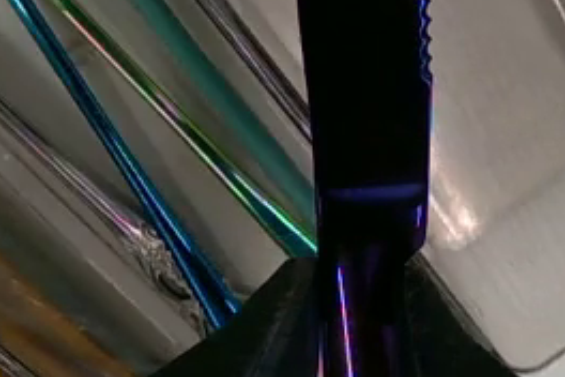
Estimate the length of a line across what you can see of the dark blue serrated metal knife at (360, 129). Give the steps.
True span ≈ 1.7 cm
Opposite edges: (313, 133), (428, 125)
Span in pixels = √((428 - 313)² + (133 - 125)²) = 115 px
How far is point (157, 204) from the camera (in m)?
0.220
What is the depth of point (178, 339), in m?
0.240
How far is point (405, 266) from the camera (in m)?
0.136
